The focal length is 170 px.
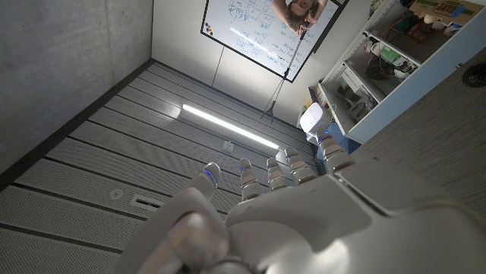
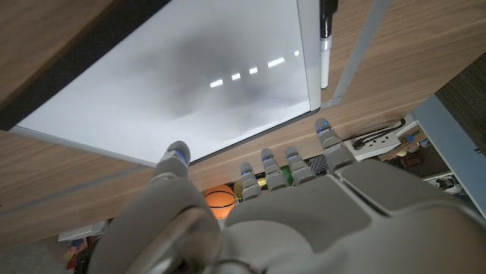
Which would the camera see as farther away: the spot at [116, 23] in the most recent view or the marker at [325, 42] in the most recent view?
the marker at [325, 42] in the most recent view
